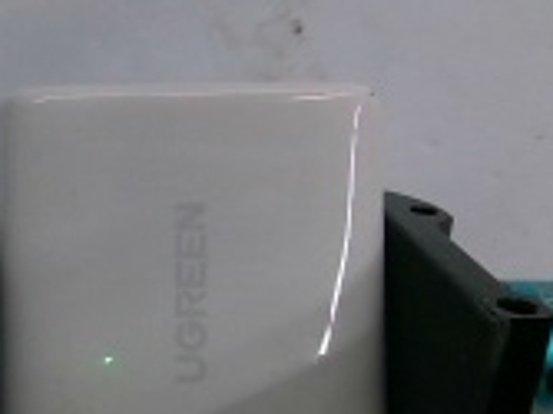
[request] Tell me how far it is between the spot at pixel 31,67 and the spot at pixel 286,54.
a. 1.9 inches b. 3.0 inches
[reply] a
[request] How far is the spot at pixel 289,11 located from the spot at pixel 514,203?
a. 1.1 inches b. 2.1 inches
[reply] b
[request] How much is the distance from the spot at pixel 14,57 to the spot at pixel 213,71?
a. 0.3 inches b. 1.5 inches c. 0.5 inches d. 0.8 inches
[reply] b
[request] Can you tell how far the spot at pixel 289,11 is from the camera?
a. 11.9 inches b. 25.7 inches c. 55.2 inches d. 5.5 inches
[reply] d
